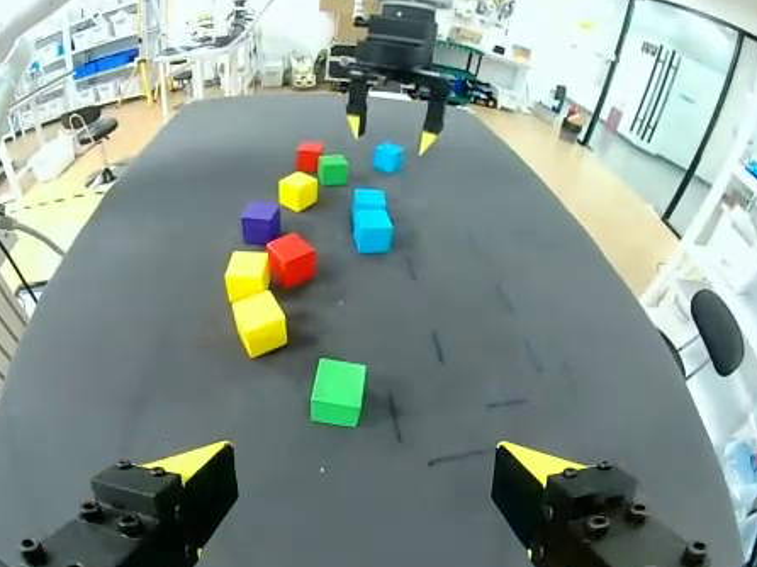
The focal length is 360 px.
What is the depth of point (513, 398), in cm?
25.5
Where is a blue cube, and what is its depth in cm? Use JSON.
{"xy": [387, 155], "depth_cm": 44.2}
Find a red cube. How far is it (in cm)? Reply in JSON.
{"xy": [292, 258], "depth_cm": 27.7}
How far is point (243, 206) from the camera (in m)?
0.368
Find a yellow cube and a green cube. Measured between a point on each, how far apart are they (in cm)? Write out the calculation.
Yellow cube: pixel (258, 316), depth ≈ 23.4 cm
Green cube: pixel (338, 381), depth ≈ 21.1 cm
Difference in the image plane ≈ 6.9 cm
Depth difference = 23.4 − 21.1 = 2.3 cm
Distance = √(difference in the image plane² + depth difference²) = √(6.9² + 2.3²) = 7.3 cm
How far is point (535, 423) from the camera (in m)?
0.243
